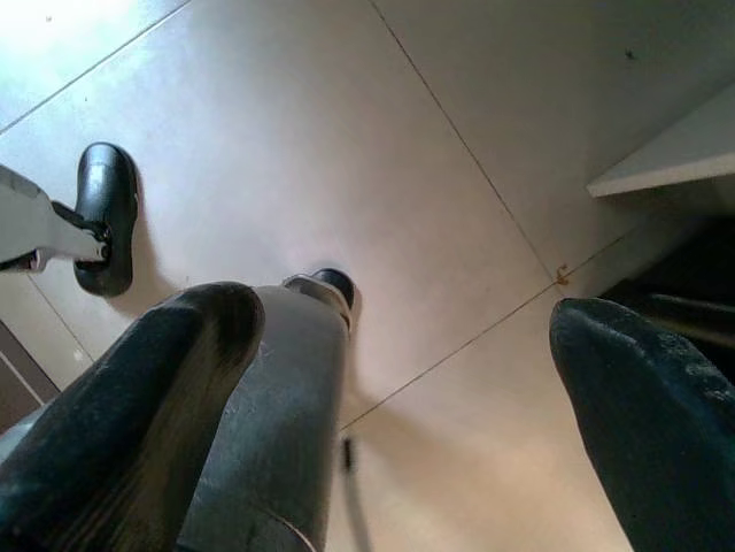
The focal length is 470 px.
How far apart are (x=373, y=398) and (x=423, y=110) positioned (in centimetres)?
38.6

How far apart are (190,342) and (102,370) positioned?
0.040 feet

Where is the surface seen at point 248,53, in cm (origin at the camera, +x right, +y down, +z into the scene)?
(-14.8, -26.9, 57.6)

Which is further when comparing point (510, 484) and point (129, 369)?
point (510, 484)

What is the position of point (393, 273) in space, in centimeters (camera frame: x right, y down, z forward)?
(3.4, 0.4, 61.8)

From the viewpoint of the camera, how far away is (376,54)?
0.581 m

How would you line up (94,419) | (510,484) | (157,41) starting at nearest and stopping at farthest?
(94,419) < (157,41) < (510,484)

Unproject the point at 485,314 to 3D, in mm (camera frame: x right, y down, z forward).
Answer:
(158, 60, 628)

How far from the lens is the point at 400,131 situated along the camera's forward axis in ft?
1.954

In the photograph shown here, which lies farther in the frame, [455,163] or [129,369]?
[455,163]

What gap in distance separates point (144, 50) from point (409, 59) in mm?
330

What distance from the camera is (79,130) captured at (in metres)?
0.586

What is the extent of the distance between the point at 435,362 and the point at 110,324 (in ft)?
1.430

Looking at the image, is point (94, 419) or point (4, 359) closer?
point (94, 419)

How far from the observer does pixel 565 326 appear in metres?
0.093

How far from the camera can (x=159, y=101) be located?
1.907 ft

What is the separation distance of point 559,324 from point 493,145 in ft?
1.804

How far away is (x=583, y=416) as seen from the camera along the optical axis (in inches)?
3.44

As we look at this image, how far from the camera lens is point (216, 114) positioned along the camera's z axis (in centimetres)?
58.4

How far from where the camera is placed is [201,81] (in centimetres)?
57.8

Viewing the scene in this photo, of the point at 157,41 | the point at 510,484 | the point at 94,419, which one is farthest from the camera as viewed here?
the point at 510,484

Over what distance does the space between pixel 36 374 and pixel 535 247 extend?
0.684 meters

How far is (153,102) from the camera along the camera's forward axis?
0.582 metres
